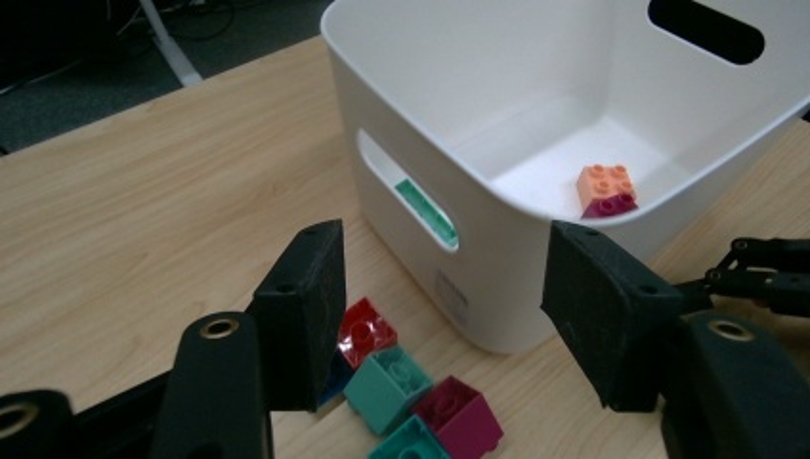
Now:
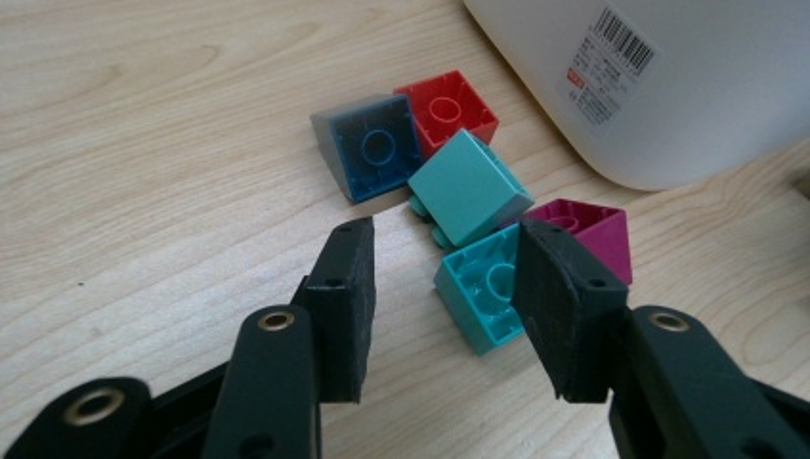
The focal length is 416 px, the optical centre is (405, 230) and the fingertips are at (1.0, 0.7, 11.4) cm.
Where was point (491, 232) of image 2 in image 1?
[404, 419]
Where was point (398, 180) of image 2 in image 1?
[336, 390]
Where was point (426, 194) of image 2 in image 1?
[355, 398]
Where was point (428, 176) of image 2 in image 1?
[354, 389]
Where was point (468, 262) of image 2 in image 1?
[389, 447]
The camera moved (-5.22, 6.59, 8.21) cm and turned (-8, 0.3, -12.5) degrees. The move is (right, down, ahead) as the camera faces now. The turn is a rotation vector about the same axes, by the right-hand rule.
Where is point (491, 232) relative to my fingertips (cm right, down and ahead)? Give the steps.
In image 1: (404, 419)
Lens distortion: small
With the camera's turn undone = (404, 419) rotated by (8, -0.3, 12.5) degrees = (369, 349)
Disparity in x = 369 - 491 = -122 px
Pixels from centre = 369 - 405 = -36 px
Depth = (focal length * move right - pixels from centre * move ahead) / disparity = (416 * (-5.22) - (-36) * 8.21) / (-122) = (-2171.52 - (-295.56)) / (-122) = -1875.96 / (-122) = 15.4 cm
Right of the camera = (x - centre x) * depth / focal length = (491 - 405) * 15.4 / 416 = 3.2 cm
Down from the camera = (y - centre y) * depth / focal length = (232 - 230) * 15.4 / 416 = 0.1 cm
From the fingertips = (right, down, depth) - fingertips = (3.2, 0.1, 15.4) - (1.0, 0.7, 11.4) = (2.2, -0.6, 4.0) cm
If I closed now, would that point be between the fingertips? no
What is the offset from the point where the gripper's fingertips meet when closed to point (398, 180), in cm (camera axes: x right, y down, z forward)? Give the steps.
In image 1: (336, 390)
Lens distortion: small
With the camera's turn undone = (336, 390) rotated by (8, -0.3, 12.5) degrees = (311, 309)
Disparity in y = 309 - 180 = 129 px
Pixels from centre = 309 - 230 = 79 px
Depth = (focal length * move down - pixels from centre * move ahead) / disparity = (416 * 6.59 - 79 * 8.21) / 129 = (2741.44 - 648.59) / 129 = 2092.85 / 129 = 16.2 cm
Right of the camera = (x - centre x) * depth / focal length = (398 - 405) * 16.2 / 416 = -0.3 cm
Down from the camera = (y - centre y) * depth / focal length = (180 - 230) * 16.2 / 416 = -1.9 cm
From the fingertips = (right, down, depth) - fingertips = (-0.3, -1.9, 16.2) - (1.0, 0.7, 11.4) = (-1.3, -2.6, 4.8) cm
If I closed now, would that point be between the fingertips? no
